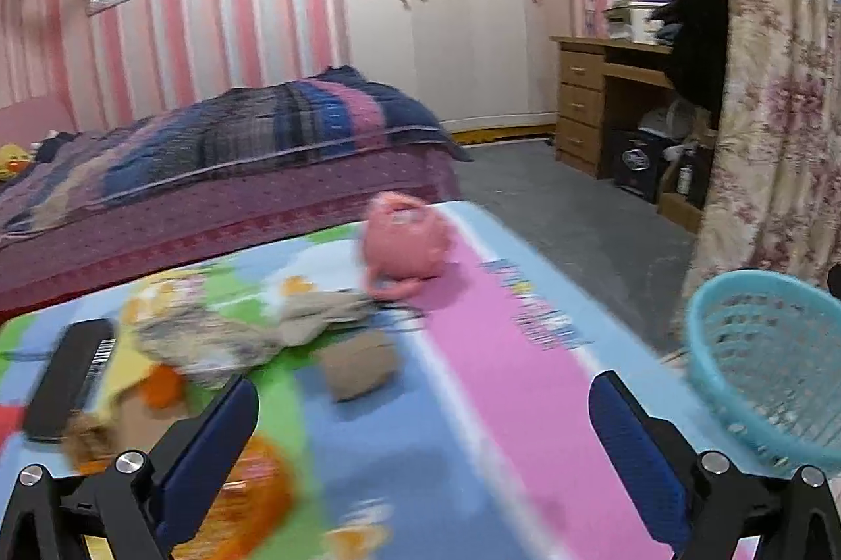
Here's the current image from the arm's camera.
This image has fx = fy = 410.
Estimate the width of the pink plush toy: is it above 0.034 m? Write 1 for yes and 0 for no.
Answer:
1
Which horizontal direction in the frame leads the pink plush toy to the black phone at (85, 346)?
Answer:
Left.
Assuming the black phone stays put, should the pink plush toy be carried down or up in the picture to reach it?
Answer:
Down.
